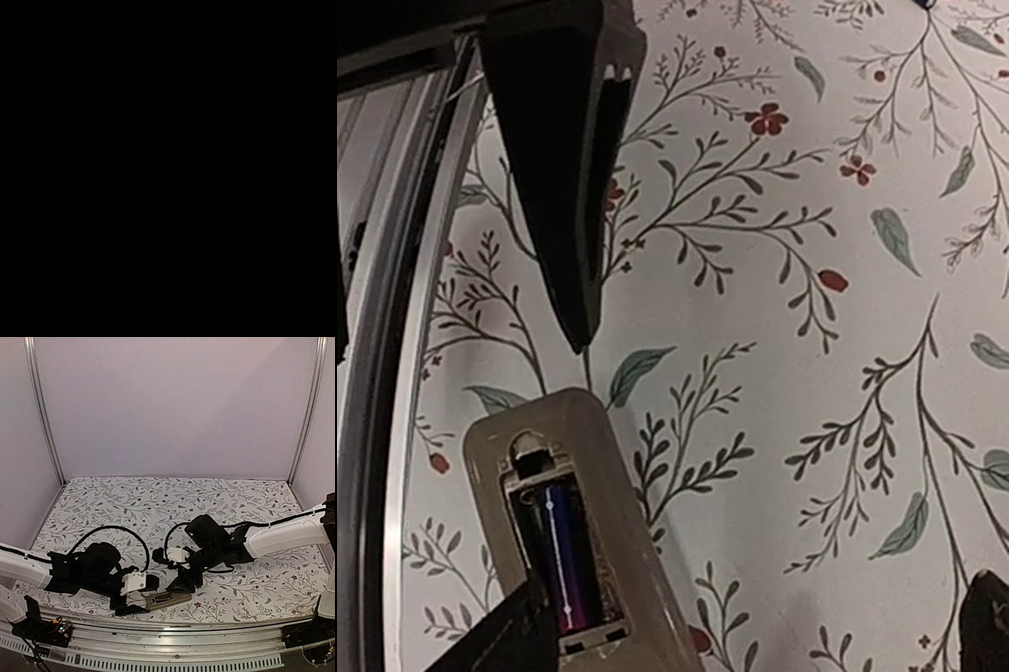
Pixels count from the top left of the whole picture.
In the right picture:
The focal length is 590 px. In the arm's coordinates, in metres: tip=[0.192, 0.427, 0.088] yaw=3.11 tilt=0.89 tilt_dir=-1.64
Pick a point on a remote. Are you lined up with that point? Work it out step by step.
Remote: pixel (566, 591)
Spot straight below the gripper: (746, 593)
Error right in the image ≈ -0.051 m
Error up in the image ≈ -0.001 m
Image right, in the arm's axes = (cos(yaw), sin(yaw)) = (cos(3.11), sin(3.11)) = (-1.000, 0.032)
Image up, in the arm's axes = (-sin(yaw), cos(yaw)) = (-0.032, -1.000)
Move = error right × image right + error up × image up = -0.051 × (-1.000, 0.032) + (-0.001) × (-0.032, -1.000) = (0.051, -0.001) m
Goal = tip + move = (0.192, 0.427) + (0.051, -0.001) = (0.243, 0.426) m
Distance to move = √(0.051² + (-0.001)²) = 0.051 m
Lined up (within 0.02 m)? 0.051 ≥ 0.02, so no
